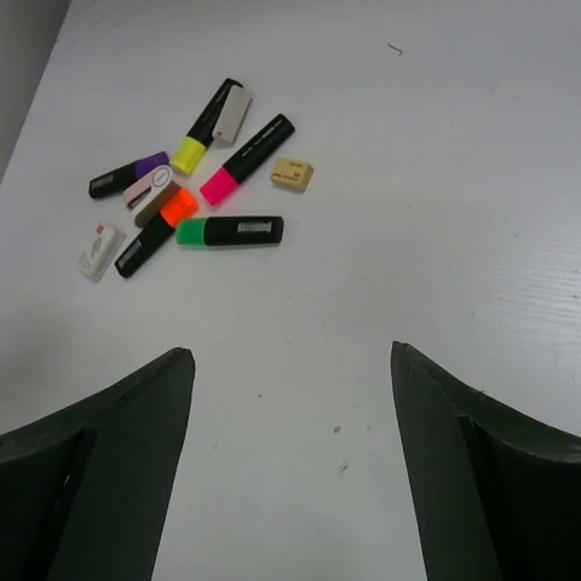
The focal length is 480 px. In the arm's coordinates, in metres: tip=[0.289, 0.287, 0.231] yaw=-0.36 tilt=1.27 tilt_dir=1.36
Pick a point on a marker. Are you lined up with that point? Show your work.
Marker: at (240, 166)
Going straight down, the gripper lands at: (430, 418)
Gap right in the image ≈ -0.143 m
Gap up in the image ≈ 0.228 m
Image right, in the arm's axes = (cos(yaw), sin(yaw)) = (cos(-0.36), sin(-0.36)) = (0.936, -0.352)
Image up, in the arm's axes = (-sin(yaw), cos(yaw)) = (0.352, 0.936)
Move = gap right × image right + gap up × image up = -0.143 × (0.936, -0.352) + 0.228 × (0.352, 0.936) = (-0.054, 0.264) m
New position = tip + move = (0.289, 0.287) + (-0.054, 0.264) = (0.235, 0.551) m
Distance to move = √((-0.054)² + 0.264²) = 0.269 m
Lined up (within 0.02 m)? 0.269 ≥ 0.02, so no
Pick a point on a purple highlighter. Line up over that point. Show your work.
Purple highlighter: at (116, 180)
Going straight down, the gripper lands at: (430, 418)
Gap right in the image ≈ -0.295 m
Gap up in the image ≈ 0.256 m
Image right, in the arm's axes = (cos(yaw), sin(yaw)) = (cos(-0.36), sin(-0.36)) = (0.936, -0.352)
Image up, in the arm's axes = (-sin(yaw), cos(yaw)) = (0.352, 0.936)
Move = gap right × image right + gap up × image up = -0.295 × (0.936, -0.352) + 0.256 × (0.352, 0.936) = (-0.186, 0.343) m
New position = tip + move = (0.289, 0.287) + (-0.186, 0.343) = (0.103, 0.630) m
Distance to move = √((-0.186)² + 0.343²) = 0.390 m
Lined up already (within 0.02 m)? 0.390 ≥ 0.02, so no
